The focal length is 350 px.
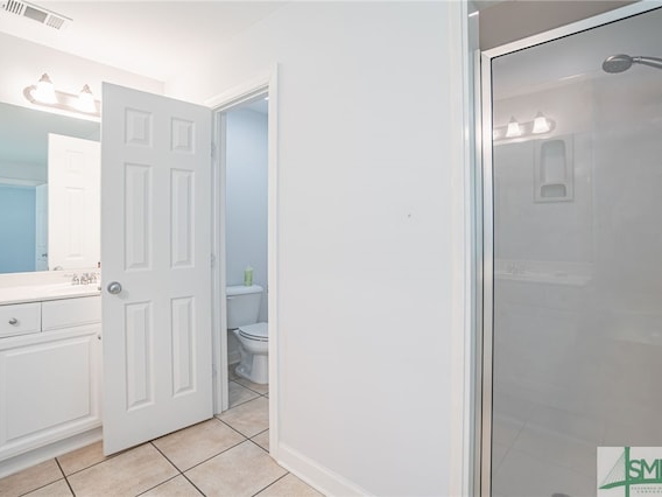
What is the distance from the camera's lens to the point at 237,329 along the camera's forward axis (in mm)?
3088

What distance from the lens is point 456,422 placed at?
128cm

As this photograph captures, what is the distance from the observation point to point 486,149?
1.31 metres

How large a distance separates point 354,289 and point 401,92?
866 millimetres

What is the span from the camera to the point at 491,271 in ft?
4.31

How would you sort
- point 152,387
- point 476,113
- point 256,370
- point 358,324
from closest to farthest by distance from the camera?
point 476,113 → point 358,324 → point 152,387 → point 256,370

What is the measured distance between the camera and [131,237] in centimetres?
210

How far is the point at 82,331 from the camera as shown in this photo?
6.90 feet

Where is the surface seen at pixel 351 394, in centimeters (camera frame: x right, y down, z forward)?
(10, 68, 163)

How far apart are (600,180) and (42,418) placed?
111 inches

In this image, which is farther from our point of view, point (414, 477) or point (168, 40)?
point (168, 40)

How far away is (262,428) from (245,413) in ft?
0.90

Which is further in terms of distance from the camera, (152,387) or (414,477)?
(152,387)

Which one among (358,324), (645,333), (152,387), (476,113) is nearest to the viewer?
(645,333)

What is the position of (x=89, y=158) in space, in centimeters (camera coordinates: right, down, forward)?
(-169, -63, 252)

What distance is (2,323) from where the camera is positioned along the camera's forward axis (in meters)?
1.84

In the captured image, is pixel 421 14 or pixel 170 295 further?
pixel 170 295

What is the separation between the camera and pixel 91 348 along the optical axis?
2.13 m

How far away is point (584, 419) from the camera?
1144 mm

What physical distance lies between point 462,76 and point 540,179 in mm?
466

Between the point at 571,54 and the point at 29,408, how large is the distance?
116 inches

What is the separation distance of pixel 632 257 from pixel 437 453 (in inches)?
38.2

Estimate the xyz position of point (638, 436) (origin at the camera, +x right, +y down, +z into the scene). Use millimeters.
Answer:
(964, 590, 1059)
